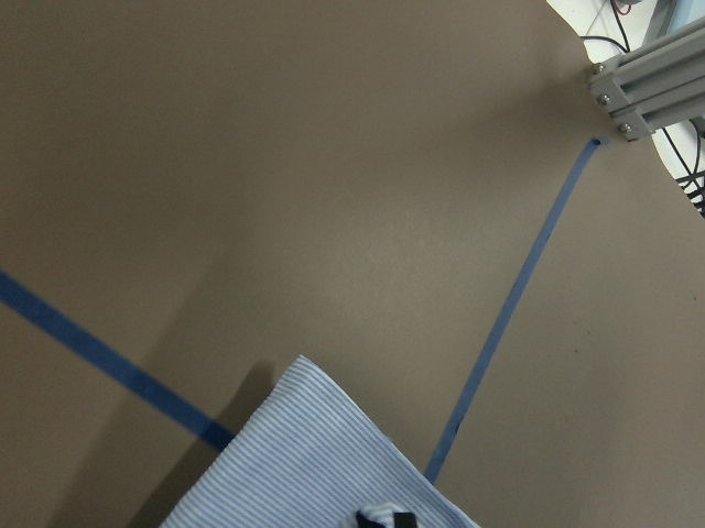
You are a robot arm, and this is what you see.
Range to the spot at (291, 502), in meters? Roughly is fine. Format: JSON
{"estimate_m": 0.25}
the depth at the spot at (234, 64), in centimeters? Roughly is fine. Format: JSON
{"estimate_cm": 28}
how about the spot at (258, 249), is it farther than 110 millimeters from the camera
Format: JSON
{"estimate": true}
